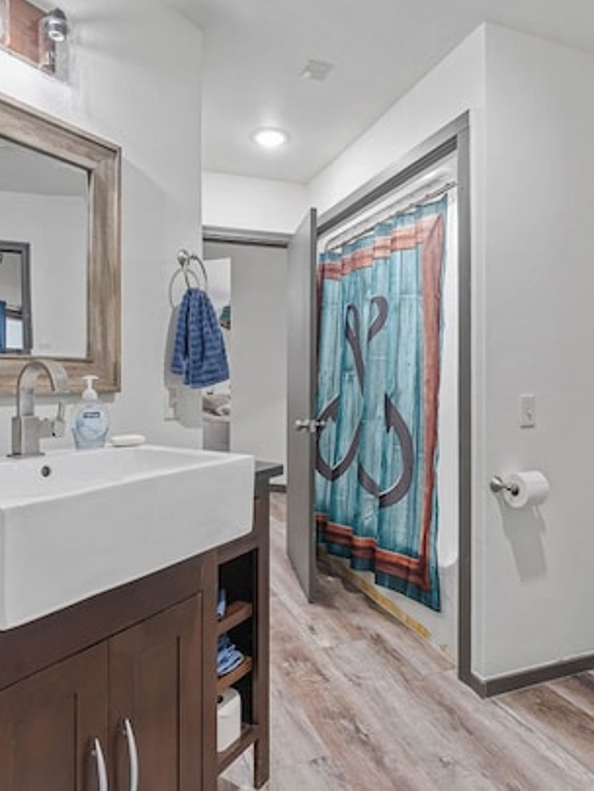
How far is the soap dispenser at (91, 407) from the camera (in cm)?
143.5
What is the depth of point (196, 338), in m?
1.823
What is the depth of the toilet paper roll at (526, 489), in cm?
197.4
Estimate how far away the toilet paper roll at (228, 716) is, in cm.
150.8
